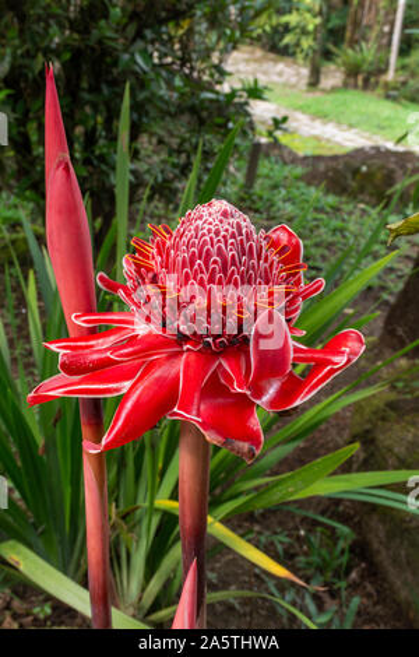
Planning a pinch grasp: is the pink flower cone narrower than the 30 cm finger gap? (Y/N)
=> Y.
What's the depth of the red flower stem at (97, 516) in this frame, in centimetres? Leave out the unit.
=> 44.9
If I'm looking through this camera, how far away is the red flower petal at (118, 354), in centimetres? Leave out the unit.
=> 39.9
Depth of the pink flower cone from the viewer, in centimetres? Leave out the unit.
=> 40.8
